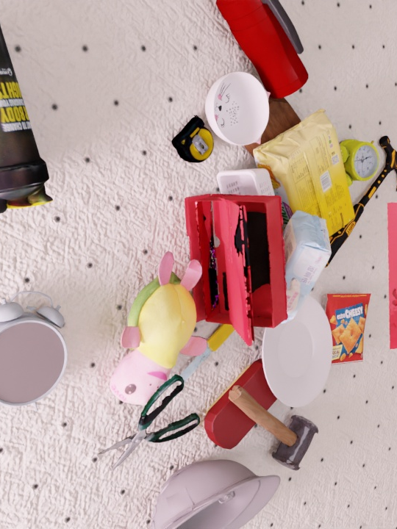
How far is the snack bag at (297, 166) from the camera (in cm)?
119.1
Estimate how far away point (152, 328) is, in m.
0.98
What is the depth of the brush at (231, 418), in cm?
119.3
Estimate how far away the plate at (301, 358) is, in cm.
124.3
